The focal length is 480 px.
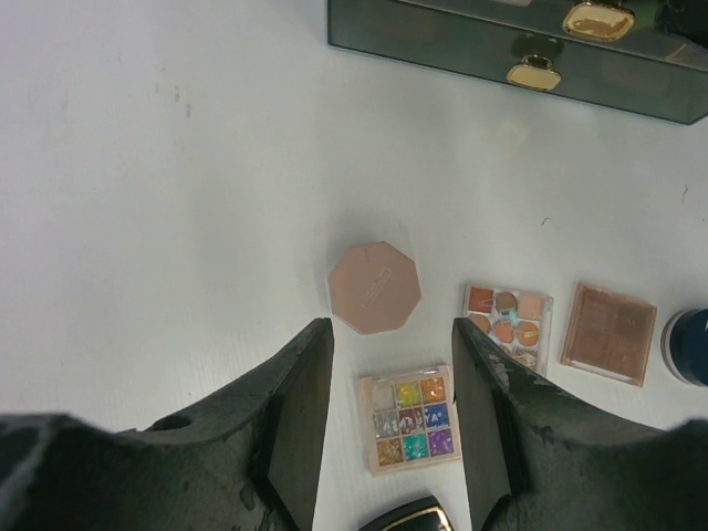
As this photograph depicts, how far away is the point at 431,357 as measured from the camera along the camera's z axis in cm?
36.2

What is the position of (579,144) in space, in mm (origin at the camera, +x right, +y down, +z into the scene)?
(194, -105, 395)

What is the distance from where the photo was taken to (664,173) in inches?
15.60

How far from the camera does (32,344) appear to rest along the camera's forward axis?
0.348 m

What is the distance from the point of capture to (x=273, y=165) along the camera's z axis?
0.377 meters

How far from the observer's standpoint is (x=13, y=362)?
34.6 cm

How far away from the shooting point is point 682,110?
376mm

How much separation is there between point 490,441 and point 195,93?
14.62 inches

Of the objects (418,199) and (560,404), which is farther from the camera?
(418,199)

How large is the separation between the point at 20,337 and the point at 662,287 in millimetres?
491

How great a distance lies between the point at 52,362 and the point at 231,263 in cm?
13.6

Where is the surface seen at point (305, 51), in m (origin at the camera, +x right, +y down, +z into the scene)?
(-0.038, -0.174, 0.394)

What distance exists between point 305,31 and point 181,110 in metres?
0.119

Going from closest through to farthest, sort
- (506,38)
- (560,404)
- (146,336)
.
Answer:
(560,404) < (506,38) < (146,336)

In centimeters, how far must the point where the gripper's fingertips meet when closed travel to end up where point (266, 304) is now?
22.5

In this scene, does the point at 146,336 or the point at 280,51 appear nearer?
the point at 146,336

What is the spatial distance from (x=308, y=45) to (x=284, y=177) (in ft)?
0.374

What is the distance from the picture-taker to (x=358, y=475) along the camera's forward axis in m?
0.347

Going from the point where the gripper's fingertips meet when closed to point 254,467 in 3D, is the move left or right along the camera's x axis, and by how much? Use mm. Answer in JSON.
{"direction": "left", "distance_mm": 26}

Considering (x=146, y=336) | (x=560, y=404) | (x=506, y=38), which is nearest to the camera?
(x=560, y=404)

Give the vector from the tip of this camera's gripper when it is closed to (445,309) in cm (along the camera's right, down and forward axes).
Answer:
(6.0, 1.5, 21.9)

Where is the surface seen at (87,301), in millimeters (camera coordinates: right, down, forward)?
(-187, 25, 355)

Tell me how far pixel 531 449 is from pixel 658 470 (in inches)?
1.00

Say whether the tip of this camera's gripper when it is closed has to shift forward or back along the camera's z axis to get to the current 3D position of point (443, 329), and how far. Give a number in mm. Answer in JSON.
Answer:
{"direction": "forward", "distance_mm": 217}

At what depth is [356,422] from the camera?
0.352 meters

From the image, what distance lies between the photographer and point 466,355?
0.114 metres
